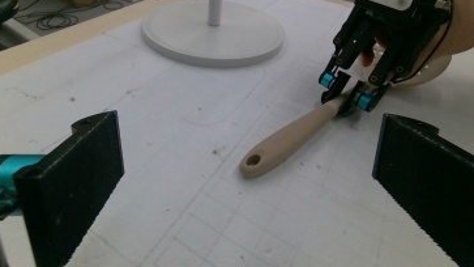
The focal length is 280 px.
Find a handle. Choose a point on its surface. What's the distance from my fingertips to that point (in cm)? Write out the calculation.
Where the fingertips would meet: at (243, 128), depth ≈ 11.4 cm
Handle: at (270, 152), depth ≈ 22.9 cm
Forward = object depth − fingertip depth = 22.9 − 11.4 = 11.5 cm
Right of the fingertips ≈ 3.2 cm
Down from the fingertips ≈ 2.7 cm
Straight-line distance = √(forward² + right² + down²) = √(11.5² + 3.2² + 2.7²) = 12.2 cm
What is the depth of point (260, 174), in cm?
23.0
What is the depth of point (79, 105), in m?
0.28
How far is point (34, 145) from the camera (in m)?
0.23
